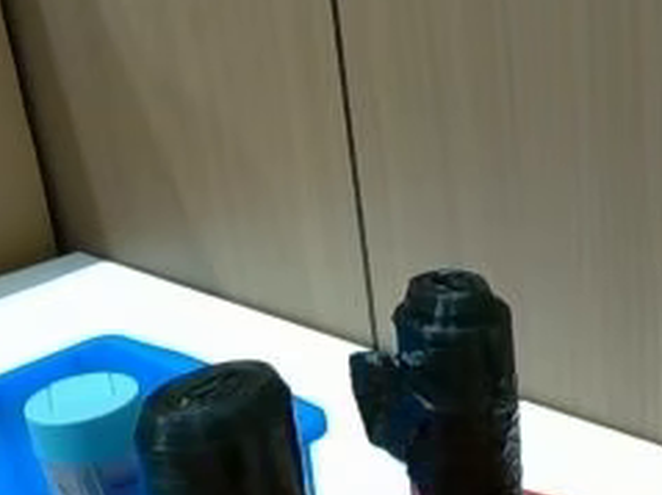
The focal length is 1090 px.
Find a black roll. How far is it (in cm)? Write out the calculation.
Location: (433, 396)
Edges: (363, 414), (512, 375)
Apparent size = √((512 - 363)² + (414 - 375)²) = 154 px
True size ≈ 5.2 cm
Depth = focal length × true size / apparent size = 1090 × 5.2 / 154 = 36.8 cm
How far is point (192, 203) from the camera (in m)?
0.817
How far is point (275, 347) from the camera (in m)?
0.737
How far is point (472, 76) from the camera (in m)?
0.588
